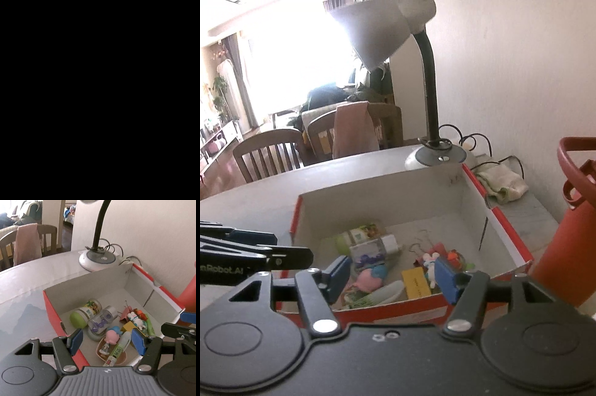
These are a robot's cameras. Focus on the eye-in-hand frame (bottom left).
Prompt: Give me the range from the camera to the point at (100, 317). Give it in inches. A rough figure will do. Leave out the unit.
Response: 11

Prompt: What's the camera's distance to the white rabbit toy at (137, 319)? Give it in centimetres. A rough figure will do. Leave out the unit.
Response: 31

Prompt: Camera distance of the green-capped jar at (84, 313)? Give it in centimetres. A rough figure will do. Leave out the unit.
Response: 29

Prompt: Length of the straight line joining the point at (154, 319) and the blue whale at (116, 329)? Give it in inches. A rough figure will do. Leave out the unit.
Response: 6

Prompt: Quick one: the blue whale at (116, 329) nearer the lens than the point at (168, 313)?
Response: yes

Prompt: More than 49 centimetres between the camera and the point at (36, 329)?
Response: no

